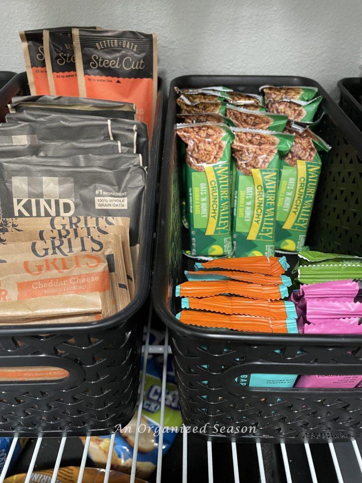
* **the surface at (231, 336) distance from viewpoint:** 403 mm.
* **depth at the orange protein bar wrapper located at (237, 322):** 457 mm.
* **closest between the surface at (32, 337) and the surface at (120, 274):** The surface at (32, 337).
